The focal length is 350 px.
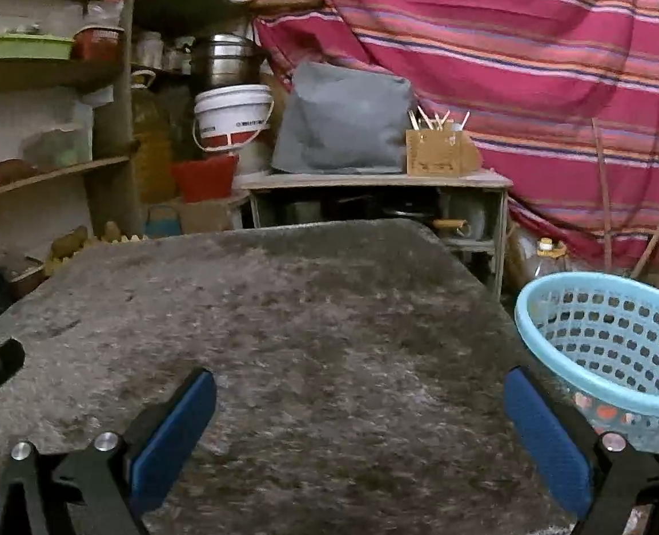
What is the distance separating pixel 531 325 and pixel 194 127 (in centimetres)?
130.7

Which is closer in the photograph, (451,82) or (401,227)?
(401,227)

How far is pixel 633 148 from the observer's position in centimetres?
99.6

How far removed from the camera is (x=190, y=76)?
113.6 cm

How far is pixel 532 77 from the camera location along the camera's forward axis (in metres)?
1.023

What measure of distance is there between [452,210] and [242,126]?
764 mm

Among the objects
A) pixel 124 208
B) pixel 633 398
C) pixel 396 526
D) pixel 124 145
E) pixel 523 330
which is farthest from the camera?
pixel 124 208

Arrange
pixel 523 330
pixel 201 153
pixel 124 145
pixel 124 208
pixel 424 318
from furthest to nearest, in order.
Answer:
pixel 201 153 → pixel 124 208 → pixel 124 145 → pixel 424 318 → pixel 523 330

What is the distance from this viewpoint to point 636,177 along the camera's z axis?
1.031 meters

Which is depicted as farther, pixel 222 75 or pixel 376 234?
pixel 222 75

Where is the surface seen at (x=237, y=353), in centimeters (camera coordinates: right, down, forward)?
(-8.1, 7.5, 29.6)

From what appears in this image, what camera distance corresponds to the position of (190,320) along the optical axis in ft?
1.183

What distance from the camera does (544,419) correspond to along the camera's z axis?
73 millimetres

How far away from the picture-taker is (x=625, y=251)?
1.144 m

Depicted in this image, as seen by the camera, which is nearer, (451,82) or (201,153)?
(451,82)

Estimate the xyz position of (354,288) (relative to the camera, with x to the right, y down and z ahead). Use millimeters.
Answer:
(29, 24, 401)

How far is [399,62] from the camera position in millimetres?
1124

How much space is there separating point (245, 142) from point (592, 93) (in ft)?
4.488

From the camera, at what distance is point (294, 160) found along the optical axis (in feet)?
3.849

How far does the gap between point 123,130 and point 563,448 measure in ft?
3.874

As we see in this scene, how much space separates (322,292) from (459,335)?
0.169 metres

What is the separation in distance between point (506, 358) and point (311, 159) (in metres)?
1.001

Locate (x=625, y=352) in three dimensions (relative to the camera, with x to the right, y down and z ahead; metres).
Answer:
(0.381, 0.114, 0.326)
